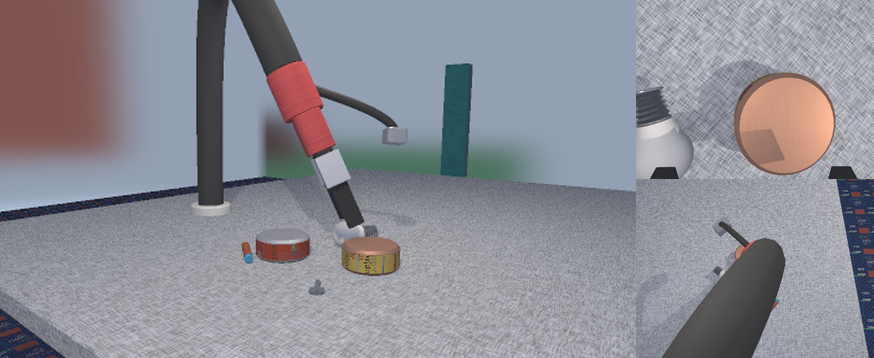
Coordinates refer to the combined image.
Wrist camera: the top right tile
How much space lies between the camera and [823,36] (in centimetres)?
18.1

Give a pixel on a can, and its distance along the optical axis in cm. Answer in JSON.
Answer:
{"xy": [784, 123], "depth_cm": 14.6}

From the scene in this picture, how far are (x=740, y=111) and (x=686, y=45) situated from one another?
0.262 feet

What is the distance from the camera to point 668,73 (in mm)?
167

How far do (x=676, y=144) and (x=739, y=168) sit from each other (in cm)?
7.1

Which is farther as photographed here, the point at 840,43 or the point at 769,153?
the point at 840,43

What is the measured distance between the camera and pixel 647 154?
5.06 inches

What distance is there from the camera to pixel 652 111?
138mm

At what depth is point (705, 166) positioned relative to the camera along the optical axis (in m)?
0.176

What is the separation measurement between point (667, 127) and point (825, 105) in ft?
0.408

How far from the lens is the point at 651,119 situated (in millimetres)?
138

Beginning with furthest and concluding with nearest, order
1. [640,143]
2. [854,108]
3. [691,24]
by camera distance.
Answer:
[854,108] > [691,24] > [640,143]

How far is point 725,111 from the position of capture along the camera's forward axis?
0.175 metres

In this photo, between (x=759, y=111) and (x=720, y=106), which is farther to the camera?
(x=720, y=106)

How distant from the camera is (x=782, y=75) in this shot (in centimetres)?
14.5

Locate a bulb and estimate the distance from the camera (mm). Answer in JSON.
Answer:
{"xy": [659, 137], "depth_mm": 134}

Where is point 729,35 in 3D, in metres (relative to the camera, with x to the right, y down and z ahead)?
(-0.023, -0.050, 0.171)

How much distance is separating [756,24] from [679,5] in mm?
70

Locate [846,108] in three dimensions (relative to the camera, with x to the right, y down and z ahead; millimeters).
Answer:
(94, 19, 189)
